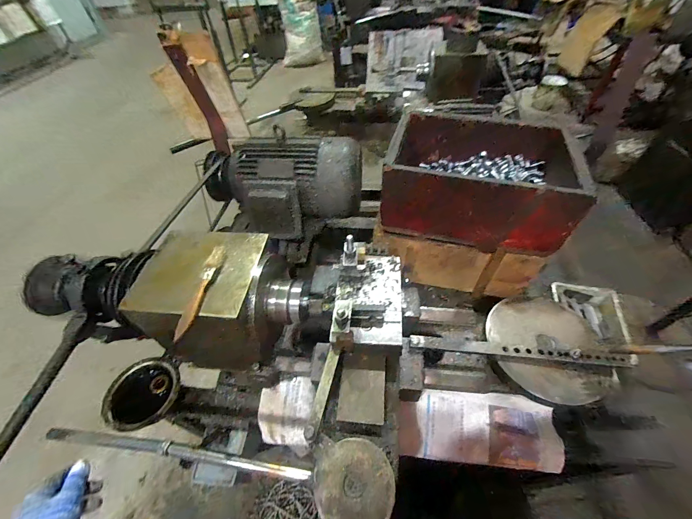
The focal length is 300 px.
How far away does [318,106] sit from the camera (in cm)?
132.8

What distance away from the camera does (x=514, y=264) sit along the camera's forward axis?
63.4 cm

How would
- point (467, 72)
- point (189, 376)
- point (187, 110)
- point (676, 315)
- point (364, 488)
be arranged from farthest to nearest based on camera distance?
point (676, 315)
point (467, 72)
point (187, 110)
point (189, 376)
point (364, 488)

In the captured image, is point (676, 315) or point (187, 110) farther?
point (676, 315)

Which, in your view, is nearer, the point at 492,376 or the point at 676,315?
the point at 492,376

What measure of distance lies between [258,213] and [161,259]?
0.776 ft

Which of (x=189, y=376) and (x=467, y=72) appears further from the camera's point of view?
(x=467, y=72)

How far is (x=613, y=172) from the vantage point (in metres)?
2.046

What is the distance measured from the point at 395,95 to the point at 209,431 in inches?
47.73

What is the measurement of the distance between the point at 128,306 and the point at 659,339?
6.376 feet

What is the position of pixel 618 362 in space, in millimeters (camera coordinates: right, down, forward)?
(424, 160, 468)

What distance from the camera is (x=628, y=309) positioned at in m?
1.448

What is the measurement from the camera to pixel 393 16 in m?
2.276

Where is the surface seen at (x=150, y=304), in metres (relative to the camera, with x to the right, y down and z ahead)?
(-0.299, 0.068, 0.460)

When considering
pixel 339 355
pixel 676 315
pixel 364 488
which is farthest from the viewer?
pixel 676 315

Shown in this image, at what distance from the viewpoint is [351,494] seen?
14.56 inches

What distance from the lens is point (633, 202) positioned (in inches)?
79.11

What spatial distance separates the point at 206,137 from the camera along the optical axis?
927mm

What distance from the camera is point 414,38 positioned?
2341mm

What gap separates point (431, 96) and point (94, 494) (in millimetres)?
1401

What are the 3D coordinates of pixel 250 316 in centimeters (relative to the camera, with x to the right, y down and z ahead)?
(-13.4, 8.0, 42.2)

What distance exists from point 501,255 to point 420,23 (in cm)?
246.9

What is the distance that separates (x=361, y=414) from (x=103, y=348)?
1.536 feet
